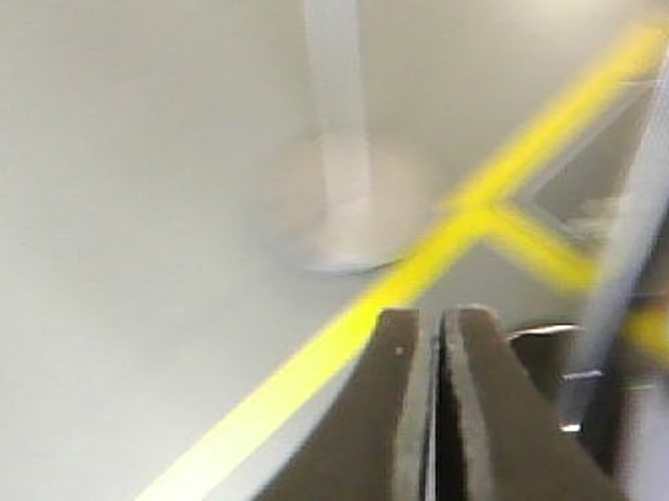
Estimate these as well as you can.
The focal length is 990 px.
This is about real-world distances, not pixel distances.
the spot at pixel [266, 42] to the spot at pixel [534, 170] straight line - 1.6 ft.
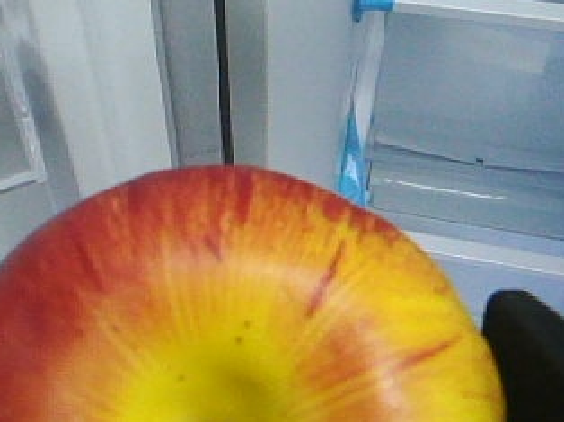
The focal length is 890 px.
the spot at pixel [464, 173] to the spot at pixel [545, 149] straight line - 0.3 ft.
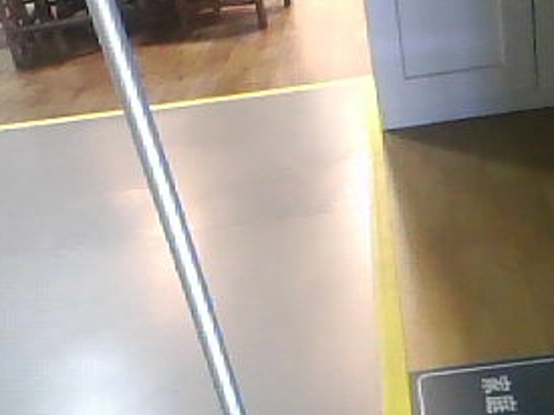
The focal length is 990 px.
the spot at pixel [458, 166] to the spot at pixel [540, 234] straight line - 1.6 ft.
